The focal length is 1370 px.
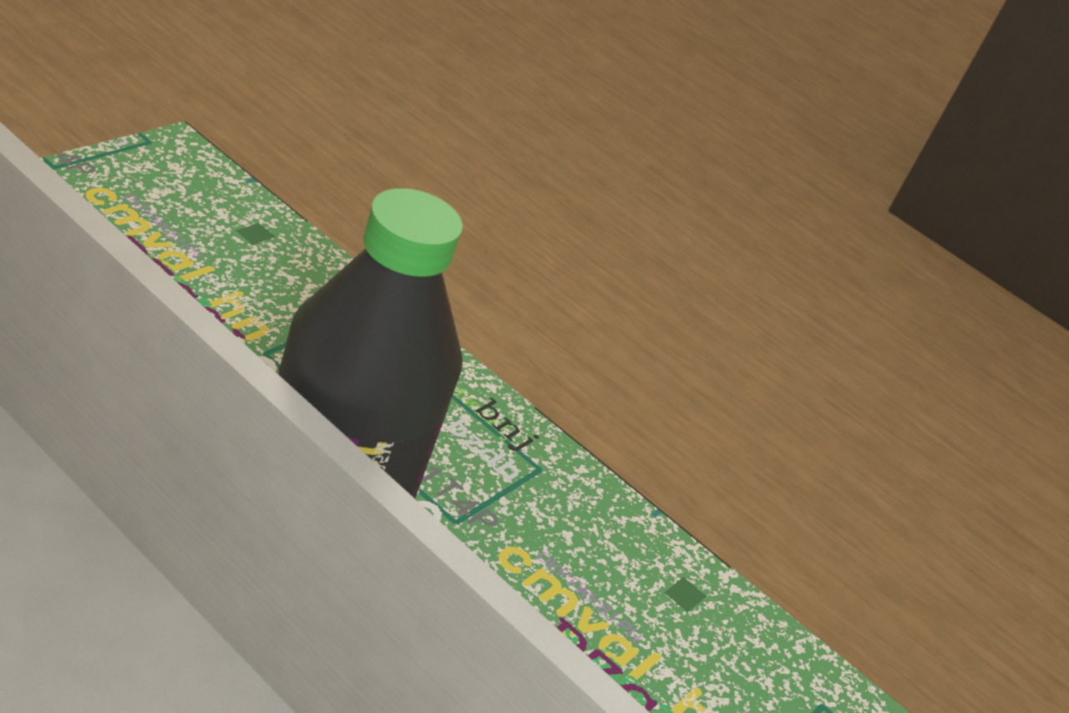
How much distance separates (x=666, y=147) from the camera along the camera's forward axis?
2815mm

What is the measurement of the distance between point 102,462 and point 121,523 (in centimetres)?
2.6

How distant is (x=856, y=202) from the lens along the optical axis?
289.0 cm

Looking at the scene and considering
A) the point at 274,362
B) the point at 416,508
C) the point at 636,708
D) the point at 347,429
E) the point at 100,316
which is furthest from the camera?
the point at 274,362

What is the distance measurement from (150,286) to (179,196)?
0.858 ft

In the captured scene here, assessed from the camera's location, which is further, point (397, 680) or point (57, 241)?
point (57, 241)

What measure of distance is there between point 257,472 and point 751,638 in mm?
249

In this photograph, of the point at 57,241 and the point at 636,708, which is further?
the point at 57,241

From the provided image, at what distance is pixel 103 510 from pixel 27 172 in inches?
5.32

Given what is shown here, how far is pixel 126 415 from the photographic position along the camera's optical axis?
50.7 cm

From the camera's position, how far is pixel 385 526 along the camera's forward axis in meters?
0.430

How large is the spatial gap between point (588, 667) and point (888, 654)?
1581 mm

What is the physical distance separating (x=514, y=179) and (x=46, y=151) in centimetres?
82.1

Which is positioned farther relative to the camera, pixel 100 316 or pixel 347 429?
pixel 100 316

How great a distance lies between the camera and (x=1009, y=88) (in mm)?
2656

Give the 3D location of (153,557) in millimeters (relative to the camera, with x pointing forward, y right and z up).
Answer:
(529, -147, -77)

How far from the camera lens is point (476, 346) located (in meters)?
2.120

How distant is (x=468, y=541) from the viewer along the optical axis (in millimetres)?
596

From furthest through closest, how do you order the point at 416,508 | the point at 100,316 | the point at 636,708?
the point at 100,316 → the point at 416,508 → the point at 636,708

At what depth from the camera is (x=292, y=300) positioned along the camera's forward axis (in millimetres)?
685

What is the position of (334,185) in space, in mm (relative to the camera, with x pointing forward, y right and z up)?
(2335, -340, 290)

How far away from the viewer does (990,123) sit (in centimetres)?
270.0

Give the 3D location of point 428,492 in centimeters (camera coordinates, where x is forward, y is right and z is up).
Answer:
(61.1, -4.7, -6.0)
